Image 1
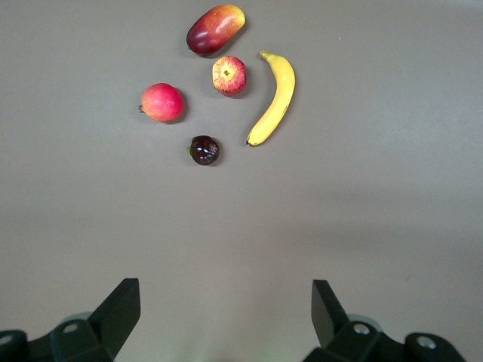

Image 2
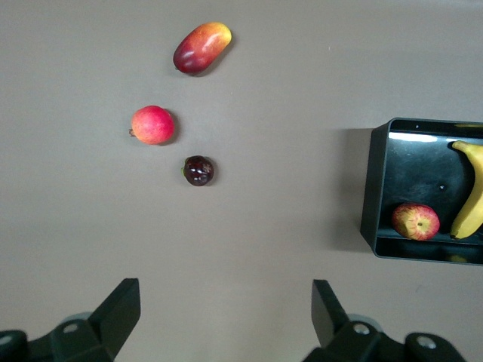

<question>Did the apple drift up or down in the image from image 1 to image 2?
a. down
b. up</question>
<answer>a</answer>
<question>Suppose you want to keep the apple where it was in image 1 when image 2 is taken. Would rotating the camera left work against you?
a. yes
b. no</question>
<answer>a</answer>
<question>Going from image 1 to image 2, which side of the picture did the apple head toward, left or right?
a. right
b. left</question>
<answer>a</answer>
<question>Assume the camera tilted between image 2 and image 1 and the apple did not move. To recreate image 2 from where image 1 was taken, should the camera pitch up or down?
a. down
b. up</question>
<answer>b</answer>
